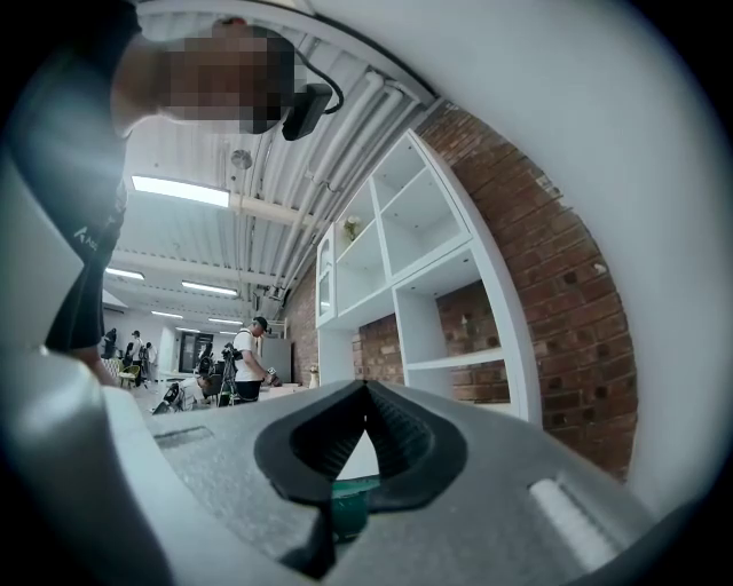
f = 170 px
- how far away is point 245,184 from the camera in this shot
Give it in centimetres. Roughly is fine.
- The distance from the camera to point 245,184 is 165 cm.
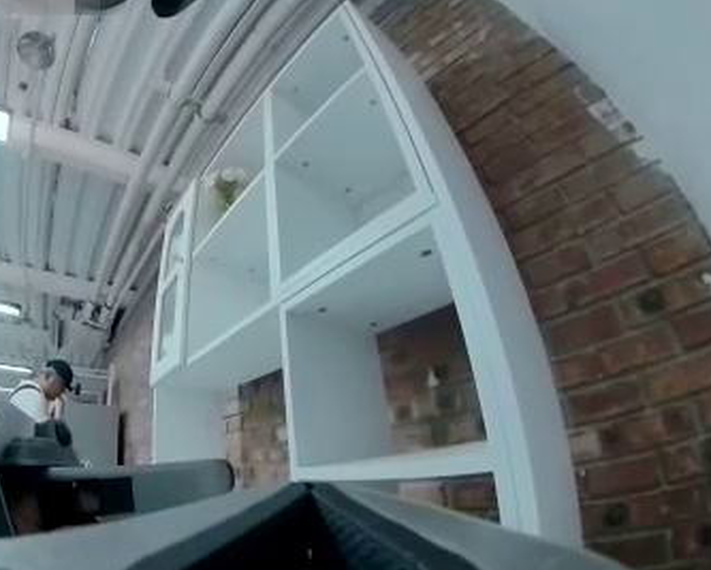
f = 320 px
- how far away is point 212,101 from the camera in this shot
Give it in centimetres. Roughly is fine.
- The distance from the camera to point 212,101 is 137 cm.
